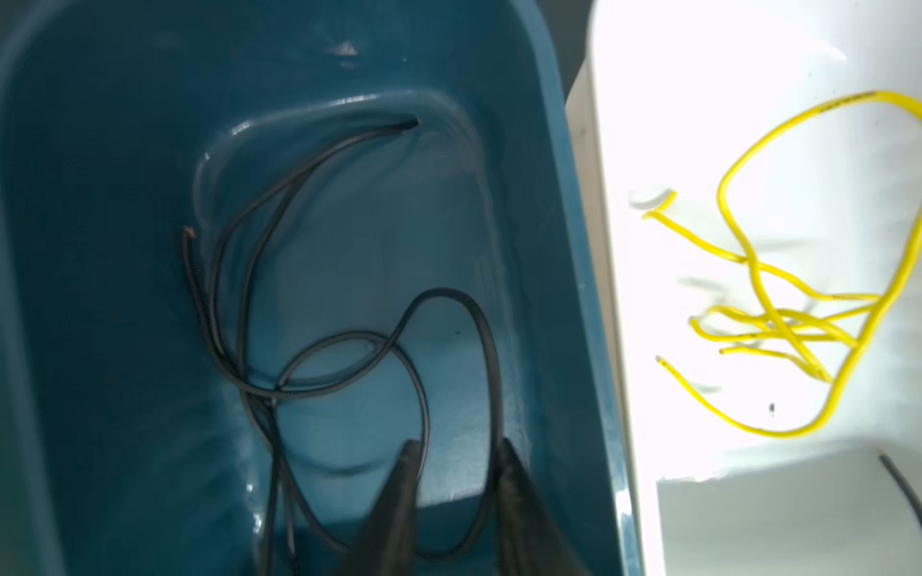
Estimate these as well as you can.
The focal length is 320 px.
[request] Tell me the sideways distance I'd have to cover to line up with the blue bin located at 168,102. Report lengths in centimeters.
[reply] Roughly 11 cm to the left.
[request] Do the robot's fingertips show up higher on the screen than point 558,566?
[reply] Yes.
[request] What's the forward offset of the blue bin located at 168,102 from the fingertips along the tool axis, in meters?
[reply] The blue bin located at 168,102 is 0.08 m ahead.
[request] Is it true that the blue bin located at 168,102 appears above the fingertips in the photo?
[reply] Yes.
